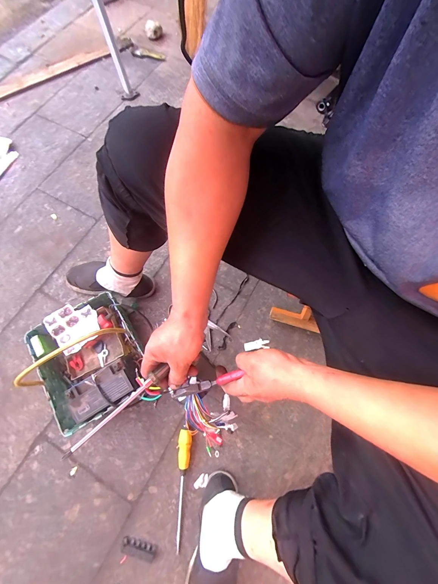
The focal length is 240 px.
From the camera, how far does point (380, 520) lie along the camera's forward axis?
0.279 m

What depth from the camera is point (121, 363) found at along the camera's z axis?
0.594 metres

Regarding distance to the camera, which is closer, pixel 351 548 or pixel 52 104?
pixel 351 548

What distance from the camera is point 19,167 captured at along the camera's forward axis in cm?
97.0

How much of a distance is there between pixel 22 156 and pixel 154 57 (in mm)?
872

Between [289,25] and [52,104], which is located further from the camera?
[52,104]

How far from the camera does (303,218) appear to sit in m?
0.361

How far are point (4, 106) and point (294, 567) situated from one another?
1.829 meters

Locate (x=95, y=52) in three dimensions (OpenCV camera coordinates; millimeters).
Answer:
(-684, -1333, 1347)

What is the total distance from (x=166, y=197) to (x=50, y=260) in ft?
2.435

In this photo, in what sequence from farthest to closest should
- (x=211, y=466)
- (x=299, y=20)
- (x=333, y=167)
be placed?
(x=211, y=466), (x=333, y=167), (x=299, y=20)

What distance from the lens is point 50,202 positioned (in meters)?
0.907

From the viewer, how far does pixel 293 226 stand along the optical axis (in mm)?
364

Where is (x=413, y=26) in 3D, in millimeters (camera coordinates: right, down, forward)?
(120, -164, 150)

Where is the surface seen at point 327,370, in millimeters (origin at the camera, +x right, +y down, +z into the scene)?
(136, 99, 304)

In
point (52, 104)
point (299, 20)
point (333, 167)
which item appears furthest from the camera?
point (52, 104)

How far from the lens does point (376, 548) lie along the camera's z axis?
271 millimetres

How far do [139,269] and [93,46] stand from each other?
5.279ft

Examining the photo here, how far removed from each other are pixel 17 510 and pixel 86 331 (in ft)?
1.486

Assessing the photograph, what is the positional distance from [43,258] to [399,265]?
98.6 centimetres

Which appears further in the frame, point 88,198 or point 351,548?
point 88,198

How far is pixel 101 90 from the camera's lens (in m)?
1.181

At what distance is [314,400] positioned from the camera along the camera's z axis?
0.967ft
